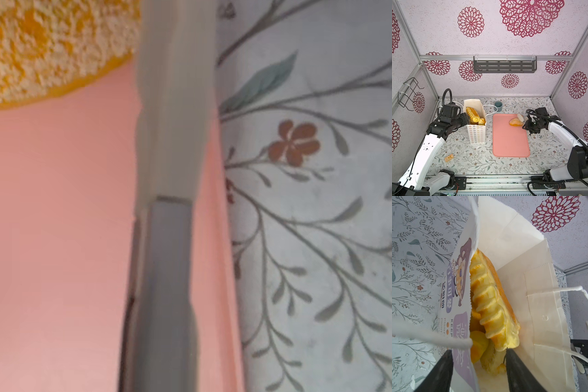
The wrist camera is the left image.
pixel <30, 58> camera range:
13.5 cm
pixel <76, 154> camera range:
18.5 cm
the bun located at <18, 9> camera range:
12.8 cm
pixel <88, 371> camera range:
20.2 cm
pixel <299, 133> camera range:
18.1 cm
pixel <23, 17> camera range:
12.9 cm
